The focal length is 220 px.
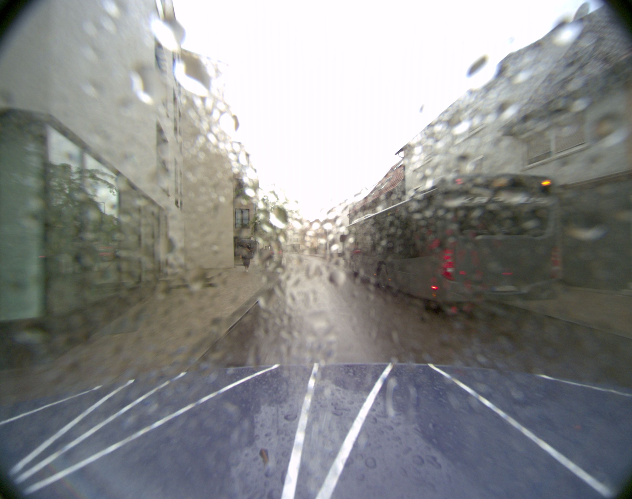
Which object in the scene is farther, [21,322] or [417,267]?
[417,267]

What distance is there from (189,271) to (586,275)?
56.8 ft

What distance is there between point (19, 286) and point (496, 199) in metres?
7.93

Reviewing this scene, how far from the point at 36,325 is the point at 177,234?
9780 millimetres

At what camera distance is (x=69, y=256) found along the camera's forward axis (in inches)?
139

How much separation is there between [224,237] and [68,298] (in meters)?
10.9

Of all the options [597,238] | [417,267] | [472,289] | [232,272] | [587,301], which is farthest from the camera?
[232,272]

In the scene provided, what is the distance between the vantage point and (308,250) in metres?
68.1

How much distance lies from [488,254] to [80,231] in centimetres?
732

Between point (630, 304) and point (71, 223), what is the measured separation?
11.9 m

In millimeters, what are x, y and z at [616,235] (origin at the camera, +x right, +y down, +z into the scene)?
(8301, -451, 6160)

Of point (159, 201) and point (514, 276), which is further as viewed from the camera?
point (159, 201)

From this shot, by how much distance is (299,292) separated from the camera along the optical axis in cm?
852

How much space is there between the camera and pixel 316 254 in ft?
167

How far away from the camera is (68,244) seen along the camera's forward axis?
3.97 metres

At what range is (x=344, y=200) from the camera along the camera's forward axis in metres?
36.9

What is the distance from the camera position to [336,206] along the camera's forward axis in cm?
3841

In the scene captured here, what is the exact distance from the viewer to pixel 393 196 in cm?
1801

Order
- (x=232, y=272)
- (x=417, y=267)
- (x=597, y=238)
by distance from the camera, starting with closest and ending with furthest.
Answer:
(x=417, y=267)
(x=597, y=238)
(x=232, y=272)

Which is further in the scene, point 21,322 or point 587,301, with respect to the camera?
point 587,301

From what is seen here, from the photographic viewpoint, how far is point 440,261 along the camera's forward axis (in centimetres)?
455

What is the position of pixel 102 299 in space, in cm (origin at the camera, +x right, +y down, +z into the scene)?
(-669, 148, 692)

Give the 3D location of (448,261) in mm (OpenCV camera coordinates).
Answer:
(2587, 194, 4362)
